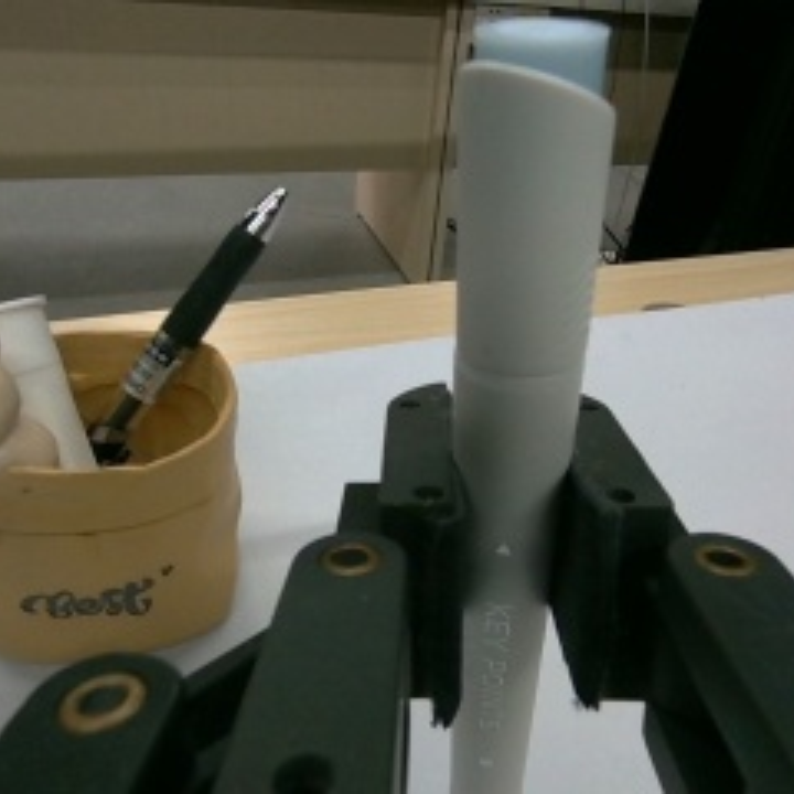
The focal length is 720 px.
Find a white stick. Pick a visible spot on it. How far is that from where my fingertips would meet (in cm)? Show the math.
Where the fingertips would meet: at (497, 438), depth ≈ 11.2 cm
White stick: at (534, 120), depth ≈ 6.5 cm
Forward = object depth - fingertip depth = 6.5 - 11.2 = -4.7 cm
Right of the fingertips ≈ -0.1 cm
Down from the fingertips ≈ -3.2 cm
Straight-line distance = √(forward² + right² + down²) = √((-4.7)² + (-0.1)² + (-3.2)²) = 5.7 cm
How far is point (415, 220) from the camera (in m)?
1.787
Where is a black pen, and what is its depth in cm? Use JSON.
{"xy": [193, 315], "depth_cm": 20.7}
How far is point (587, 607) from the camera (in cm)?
8.0
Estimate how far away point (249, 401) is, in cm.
32.5
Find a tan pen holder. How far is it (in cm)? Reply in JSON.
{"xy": [100, 550], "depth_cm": 18.2}
